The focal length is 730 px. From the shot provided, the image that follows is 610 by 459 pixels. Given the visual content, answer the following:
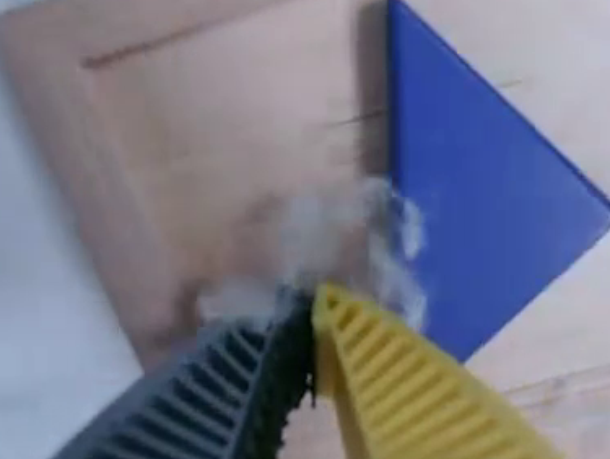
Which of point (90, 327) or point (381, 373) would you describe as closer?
point (381, 373)

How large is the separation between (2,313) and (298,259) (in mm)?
49

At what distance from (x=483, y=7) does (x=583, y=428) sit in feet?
0.249

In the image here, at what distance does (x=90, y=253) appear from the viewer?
0.120 metres

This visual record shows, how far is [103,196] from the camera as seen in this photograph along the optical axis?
0.117 metres

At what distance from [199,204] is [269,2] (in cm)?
3.4

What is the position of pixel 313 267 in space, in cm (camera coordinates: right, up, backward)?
(0.1, -0.6, -12.0)

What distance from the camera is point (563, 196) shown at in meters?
0.112

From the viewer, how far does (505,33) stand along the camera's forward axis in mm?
106

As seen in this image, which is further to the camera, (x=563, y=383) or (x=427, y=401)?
(x=563, y=383)

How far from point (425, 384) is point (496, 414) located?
0.010m

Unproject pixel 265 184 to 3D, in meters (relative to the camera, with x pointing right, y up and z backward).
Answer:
(-0.006, 0.007, -0.116)

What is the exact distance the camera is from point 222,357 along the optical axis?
0.356 feet

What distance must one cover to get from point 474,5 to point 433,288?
0.045 metres

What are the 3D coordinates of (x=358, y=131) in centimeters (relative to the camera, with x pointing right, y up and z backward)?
(0.8, 1.5, -11.2)

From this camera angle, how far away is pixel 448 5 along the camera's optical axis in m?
0.105

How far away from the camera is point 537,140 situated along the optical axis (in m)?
0.110

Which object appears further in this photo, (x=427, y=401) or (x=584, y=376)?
(x=584, y=376)

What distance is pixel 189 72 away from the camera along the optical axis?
0.361 ft

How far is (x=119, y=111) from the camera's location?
0.113 m
